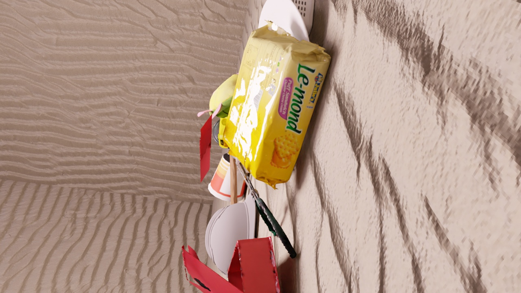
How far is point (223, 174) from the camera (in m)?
1.167
